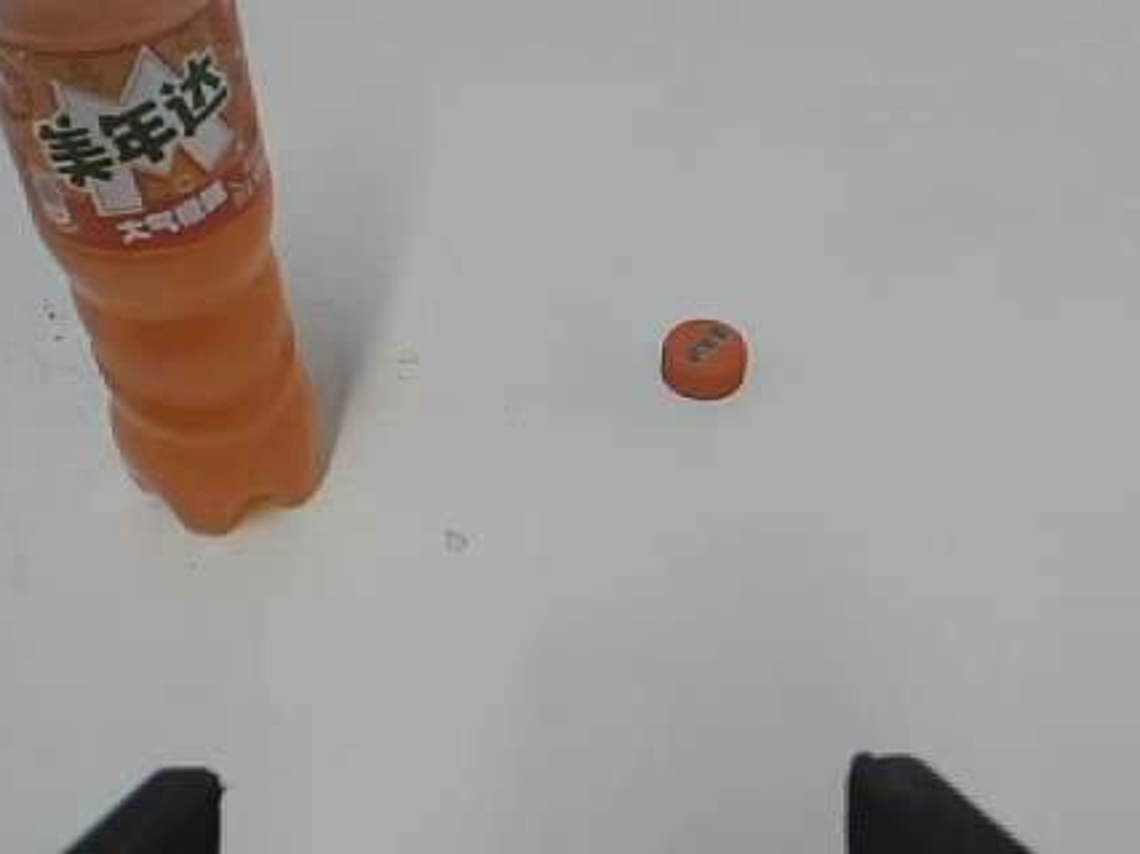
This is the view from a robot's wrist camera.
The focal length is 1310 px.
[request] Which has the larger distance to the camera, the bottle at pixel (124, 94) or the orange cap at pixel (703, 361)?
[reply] the orange cap
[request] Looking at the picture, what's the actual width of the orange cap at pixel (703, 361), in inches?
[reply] about 1.1 inches
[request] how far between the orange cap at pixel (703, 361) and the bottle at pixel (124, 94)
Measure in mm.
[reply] about 219 millimeters
